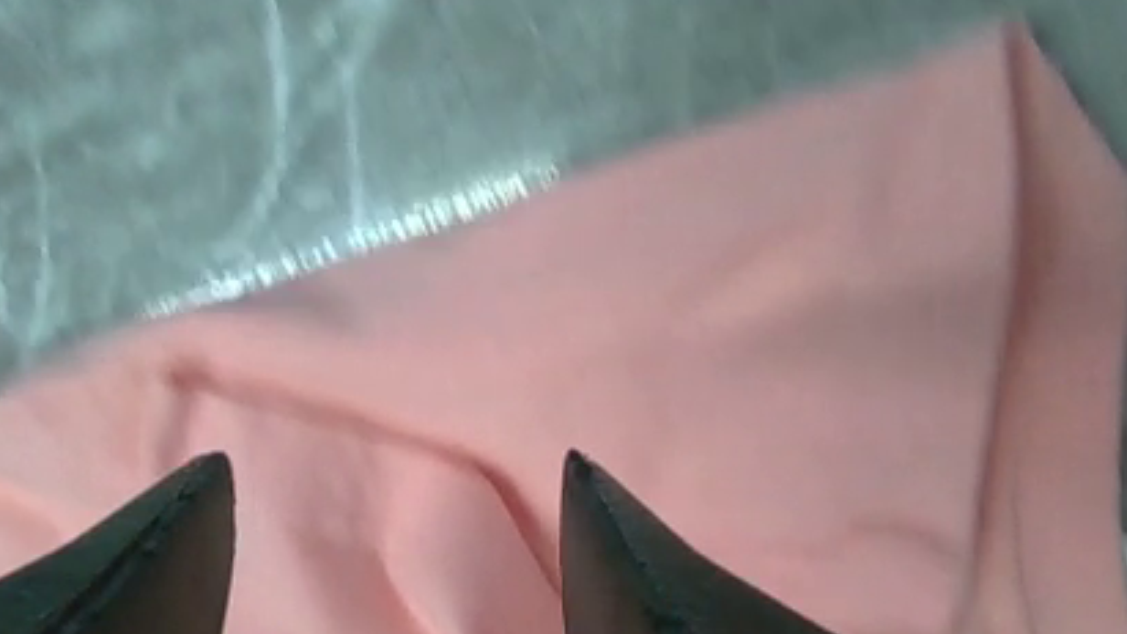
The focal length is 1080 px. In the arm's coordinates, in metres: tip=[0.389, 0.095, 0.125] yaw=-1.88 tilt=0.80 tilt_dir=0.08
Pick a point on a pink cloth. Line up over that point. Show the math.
Pink cloth: pixel (832, 317)
Going straight down, the gripper lands at: (578, 372)
Error right in the picture ~ 0.054 m
Error up in the picture ~ 0.013 m
Picture right, in the arm's axes = (cos(yaw), sin(yaw)) = (cos(-1.88), sin(-1.88)) = (-0.304, -0.953)
Picture up, in the arm's axes = (-sin(yaw), cos(yaw)) = (0.953, -0.304)
Move = error right * picture right + error up * picture up = 0.054 * (-0.304, -0.953) + 0.013 * (0.953, -0.304) = (-0.004, -0.055) m
Goal = tip + move = (0.389, 0.095) + (-0.004, -0.055) = (0.385, 0.040) m
Distance to move = sqrt((-0.004)**2 + (-0.055)**2) = 0.055 m
Already lined up (within 0.02 m)? 0.055 >= 0.02, so no
